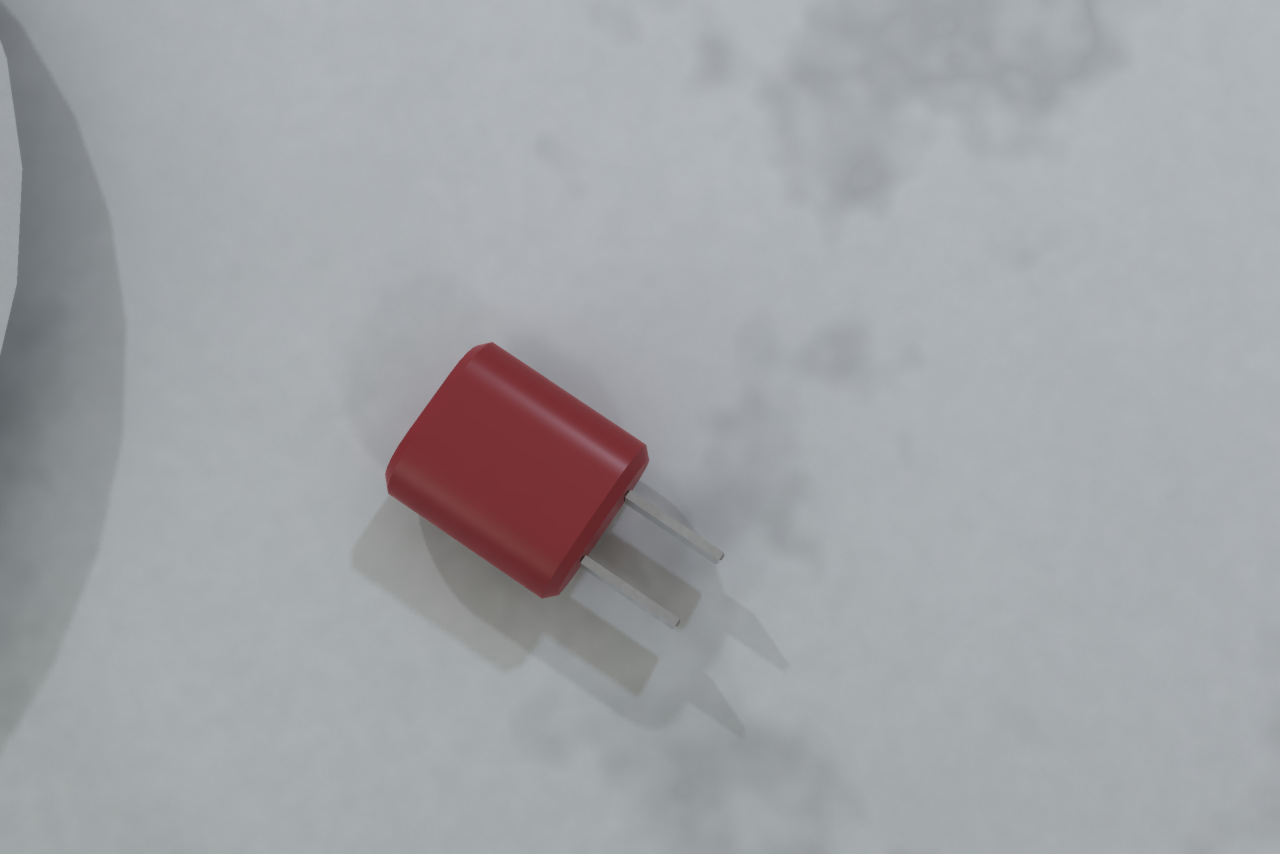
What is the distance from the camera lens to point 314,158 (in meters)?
0.27

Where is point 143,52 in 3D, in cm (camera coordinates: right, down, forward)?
(-8.8, -6.6, 27.5)

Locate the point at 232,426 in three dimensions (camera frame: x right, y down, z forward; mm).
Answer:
(-69, 0, 262)

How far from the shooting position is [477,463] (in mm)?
243

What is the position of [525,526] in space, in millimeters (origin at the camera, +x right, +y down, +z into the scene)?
(-18, 15, 241)

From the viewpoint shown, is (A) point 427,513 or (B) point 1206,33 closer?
(A) point 427,513

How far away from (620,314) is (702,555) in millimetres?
45

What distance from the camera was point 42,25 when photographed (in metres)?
0.28

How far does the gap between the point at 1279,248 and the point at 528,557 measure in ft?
0.47

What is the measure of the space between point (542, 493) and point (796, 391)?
5.1cm

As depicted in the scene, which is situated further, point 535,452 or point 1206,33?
point 1206,33

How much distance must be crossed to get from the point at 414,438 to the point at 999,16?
0.13 m

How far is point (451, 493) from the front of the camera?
0.24m

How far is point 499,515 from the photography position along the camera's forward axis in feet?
0.79

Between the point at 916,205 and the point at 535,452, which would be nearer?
the point at 535,452

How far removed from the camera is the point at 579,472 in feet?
0.80

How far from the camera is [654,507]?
0.25 metres

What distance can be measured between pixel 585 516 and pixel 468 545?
0.067ft

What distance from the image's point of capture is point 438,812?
25.1 cm

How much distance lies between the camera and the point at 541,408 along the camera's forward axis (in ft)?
0.81

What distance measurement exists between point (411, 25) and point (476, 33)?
1.2 cm
